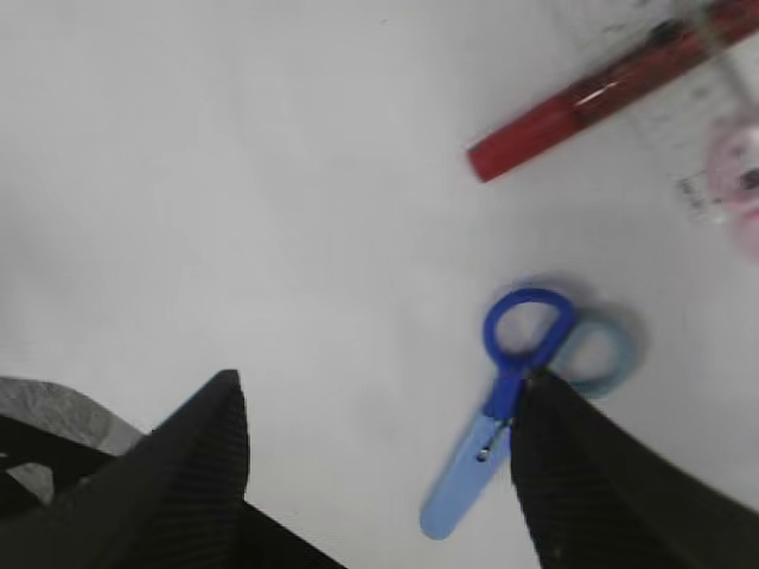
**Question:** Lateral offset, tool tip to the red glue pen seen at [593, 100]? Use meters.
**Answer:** right by 0.064

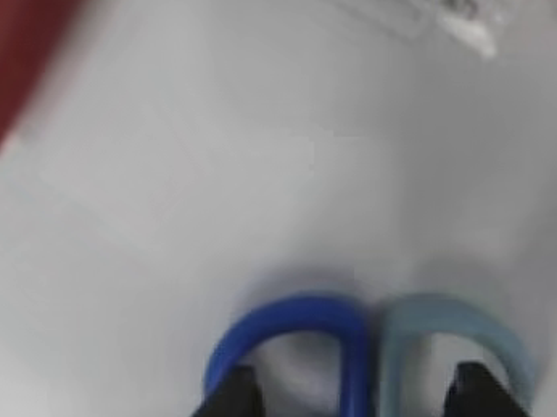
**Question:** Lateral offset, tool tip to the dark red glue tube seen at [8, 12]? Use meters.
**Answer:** left by 0.040

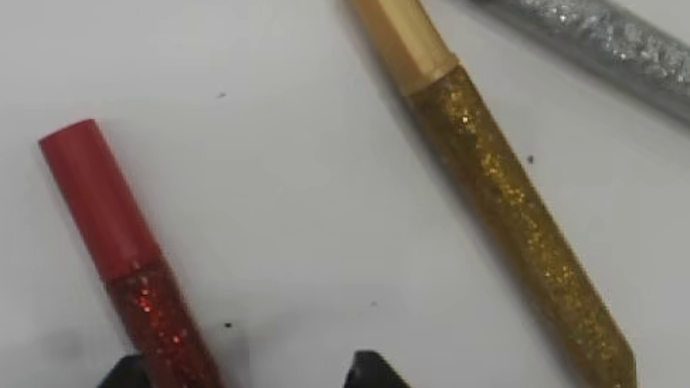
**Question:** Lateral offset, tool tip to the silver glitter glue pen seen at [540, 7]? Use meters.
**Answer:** right by 0.067

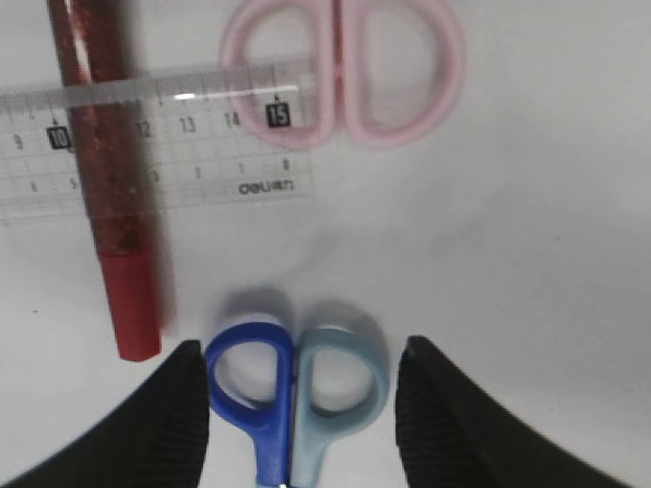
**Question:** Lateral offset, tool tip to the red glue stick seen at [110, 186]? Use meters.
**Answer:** left by 0.043

